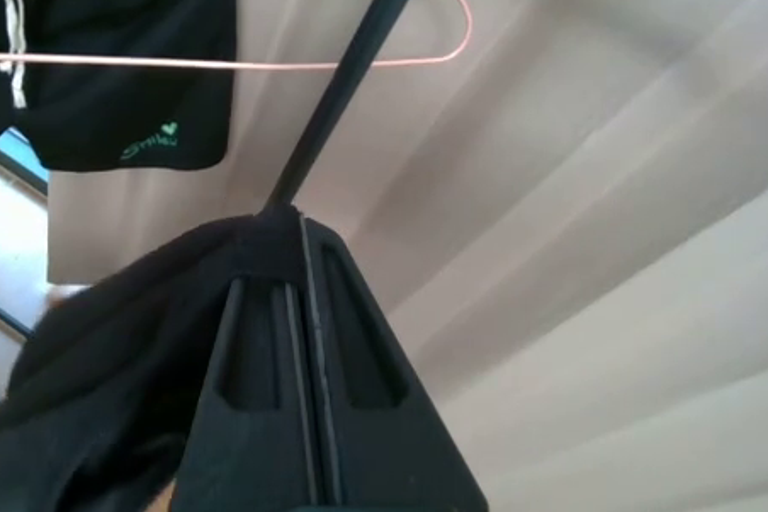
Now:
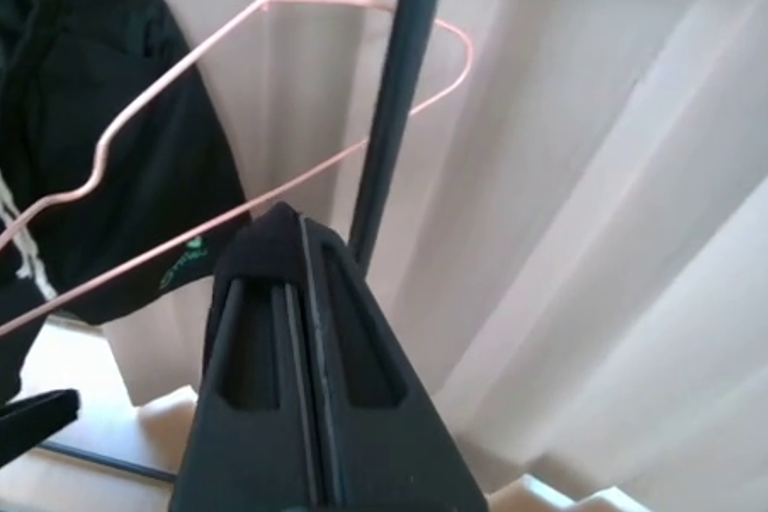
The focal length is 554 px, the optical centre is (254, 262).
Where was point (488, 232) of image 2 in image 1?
[426, 225]
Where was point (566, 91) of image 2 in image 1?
[537, 116]
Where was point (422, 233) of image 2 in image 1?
[371, 208]
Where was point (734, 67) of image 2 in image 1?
[673, 150]
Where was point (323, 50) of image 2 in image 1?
out of view
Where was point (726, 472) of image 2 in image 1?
out of view
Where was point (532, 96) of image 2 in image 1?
[509, 111]
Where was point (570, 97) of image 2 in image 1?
[538, 123]
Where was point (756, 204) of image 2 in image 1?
[644, 279]
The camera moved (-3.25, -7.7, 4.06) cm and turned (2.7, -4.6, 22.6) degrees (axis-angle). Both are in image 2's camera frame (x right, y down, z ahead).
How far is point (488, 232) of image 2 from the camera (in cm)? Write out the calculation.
Same point in image 1: (426, 225)
Lens distortion: small
With the camera's turn undone = (426, 225) rotated by (-2.7, 4.6, -22.6) degrees = (451, 176)
Shift in y = 176 - 232 = -56 px
Pixels from centre = 176 - 262 = -86 px
Depth = (focal length × move down - pixels from centre × move ahead) / shift = (554 × (-7.7) - (-86) × 4.06) / (-56) = (-4265.8 - (-349.16)) / (-56) = -3916.64 / (-56) = 69.9 cm
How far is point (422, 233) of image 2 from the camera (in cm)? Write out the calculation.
Same point in image 1: (371, 208)
Lens distortion: small
With the camera's turn undone = (371, 208) rotated by (-2.7, 4.6, -22.6) degrees = (391, 183)
Shift in y = 183 - 233 = -50 px
Pixels from centre = 183 - 262 = -79 px
Depth = (focal length × move down - pixels from centre × move ahead) / shift = (554 × (-7.7) - (-79) × 4.06) / (-50) = (-4265.8 - (-320.74)) / (-50) = -3945.06 / (-50) = 78.9 cm
